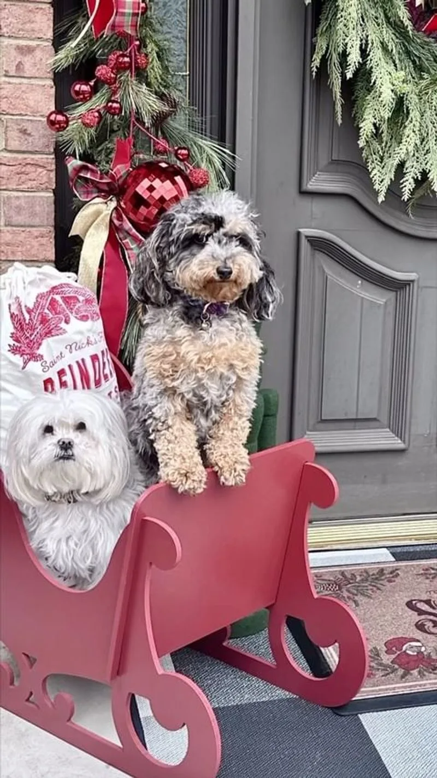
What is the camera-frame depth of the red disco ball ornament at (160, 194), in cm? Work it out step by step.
Opposite edges: (181, 170), (130, 223)
Actual size across the view: about 17.1 cm
Apparent size = sqrt((181 - 130)^2 + (223 - 170)^2) = 74 px
Focal length: about 750 px
Distance from the camera = focal length * actual size / apparent size = 750 * 17.1 / 74 = 173.3 cm
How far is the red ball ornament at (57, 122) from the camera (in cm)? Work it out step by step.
Opposite edges: (57, 110), (57, 132)
Actual size across the view: about 5.2 cm
Apparent size = 132 - 110 = 22 px
Distance from the camera = focal length * actual size / apparent size = 750 * 5.2 / 22 = 177.3 cm
